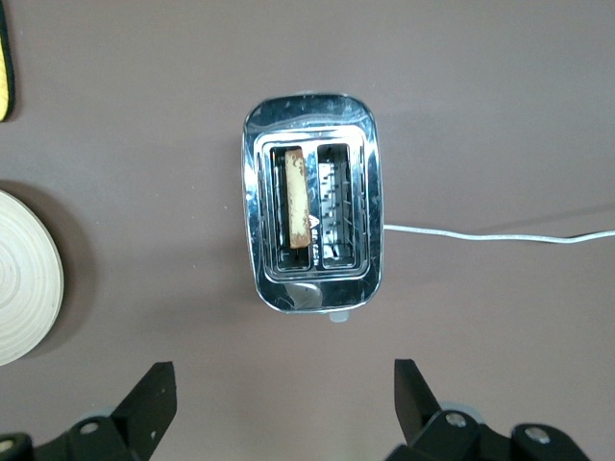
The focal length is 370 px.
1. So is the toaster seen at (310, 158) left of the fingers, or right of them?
Hmm, right.
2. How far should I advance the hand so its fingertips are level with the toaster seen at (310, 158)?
Estimated 26.2cm.
